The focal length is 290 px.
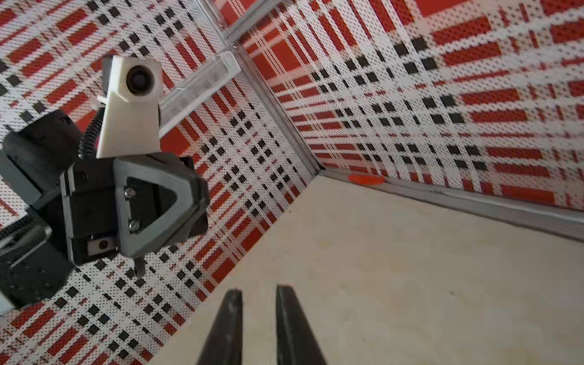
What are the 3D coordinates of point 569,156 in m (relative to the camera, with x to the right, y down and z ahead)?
(0.361, -0.036, 0.424)

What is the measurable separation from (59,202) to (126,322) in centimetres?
63.5

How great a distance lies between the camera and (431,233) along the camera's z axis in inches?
21.08

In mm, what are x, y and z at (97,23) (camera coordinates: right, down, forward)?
(-461, -352, 594)

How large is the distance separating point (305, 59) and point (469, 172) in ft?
1.226

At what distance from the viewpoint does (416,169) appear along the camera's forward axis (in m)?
0.658

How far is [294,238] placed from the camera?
2.406ft

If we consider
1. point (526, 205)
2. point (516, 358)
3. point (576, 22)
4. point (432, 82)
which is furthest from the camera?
point (526, 205)

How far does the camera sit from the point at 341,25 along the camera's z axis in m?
0.490

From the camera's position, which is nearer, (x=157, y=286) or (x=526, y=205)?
(x=526, y=205)

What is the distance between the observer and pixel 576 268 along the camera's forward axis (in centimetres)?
39.7

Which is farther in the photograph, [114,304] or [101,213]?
[114,304]

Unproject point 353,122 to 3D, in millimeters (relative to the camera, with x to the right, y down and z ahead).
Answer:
(138, -134, 674)

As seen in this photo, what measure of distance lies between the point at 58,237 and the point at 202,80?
49.8 cm

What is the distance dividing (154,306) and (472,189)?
2.575 ft

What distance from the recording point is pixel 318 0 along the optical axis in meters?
0.477

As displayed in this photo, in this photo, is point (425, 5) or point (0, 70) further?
point (0, 70)

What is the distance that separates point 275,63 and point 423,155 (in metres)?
0.390

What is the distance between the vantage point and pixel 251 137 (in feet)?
2.742

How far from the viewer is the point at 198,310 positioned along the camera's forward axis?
0.745 meters

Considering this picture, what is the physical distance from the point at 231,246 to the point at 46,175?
2.150 feet

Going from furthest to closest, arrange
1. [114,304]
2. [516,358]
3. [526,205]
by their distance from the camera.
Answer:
[114,304], [526,205], [516,358]

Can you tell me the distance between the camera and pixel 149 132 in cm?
21.7
